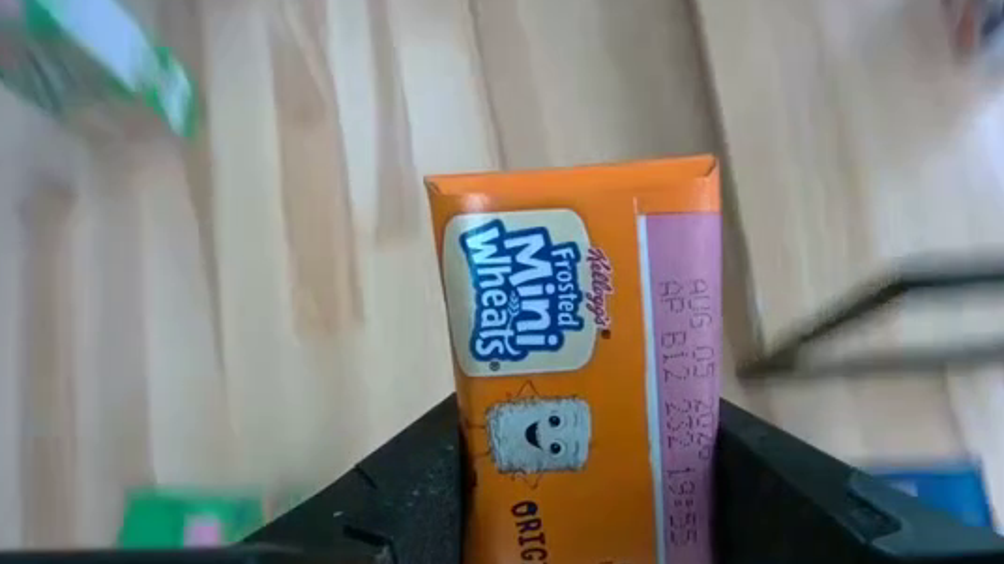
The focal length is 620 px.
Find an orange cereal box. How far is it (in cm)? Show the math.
Location: (577, 248)
Edge pixels: (462, 411), (718, 391)
Size in the image = sqrt((718 - 462)^2 + (411 - 391)^2) = 257 px
Actual size: about 3.6 cm
Distance from the camera = focal length * actual size / size in the image = 620 * 3.6 / 257 = 8.7 cm
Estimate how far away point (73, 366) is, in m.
0.36
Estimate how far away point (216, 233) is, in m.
0.38
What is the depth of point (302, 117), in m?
0.40
